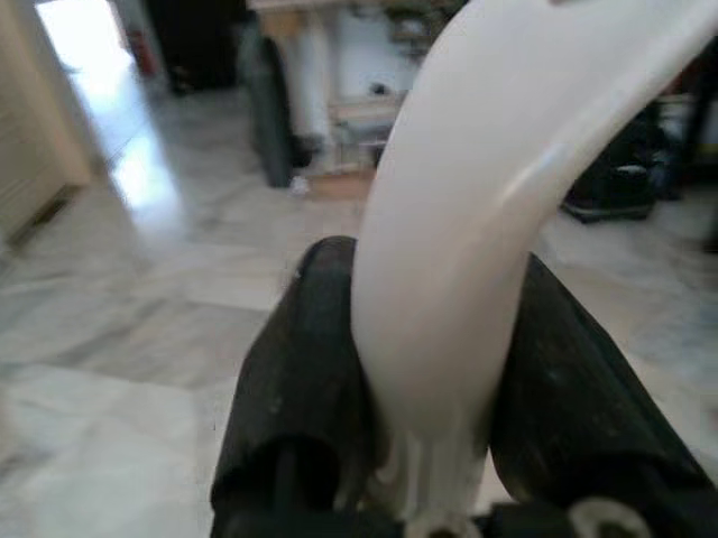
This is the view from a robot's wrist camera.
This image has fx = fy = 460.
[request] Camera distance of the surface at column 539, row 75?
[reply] 7.4 cm
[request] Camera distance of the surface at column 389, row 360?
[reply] 6.2 cm
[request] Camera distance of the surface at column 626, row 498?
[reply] 6.5 cm
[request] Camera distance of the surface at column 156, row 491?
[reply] 86.3 cm
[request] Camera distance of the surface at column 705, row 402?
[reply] 90.5 cm
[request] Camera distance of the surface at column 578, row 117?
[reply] 7.5 cm
